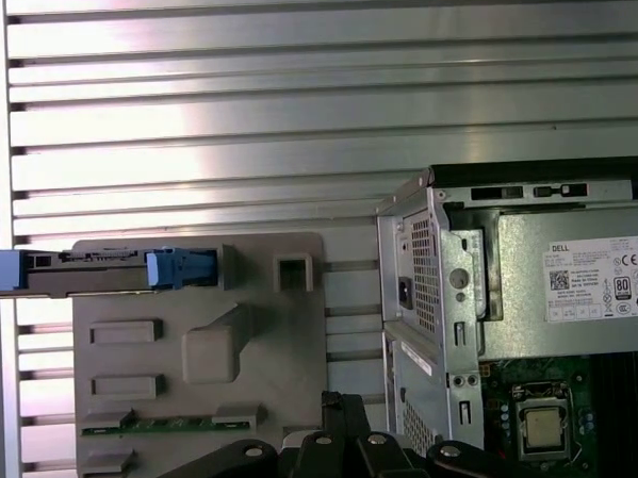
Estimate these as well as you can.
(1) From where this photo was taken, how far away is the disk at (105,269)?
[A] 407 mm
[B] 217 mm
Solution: B
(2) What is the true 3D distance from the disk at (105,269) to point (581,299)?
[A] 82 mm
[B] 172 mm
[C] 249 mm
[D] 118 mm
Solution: C
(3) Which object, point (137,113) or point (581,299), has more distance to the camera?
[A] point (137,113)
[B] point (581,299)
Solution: A
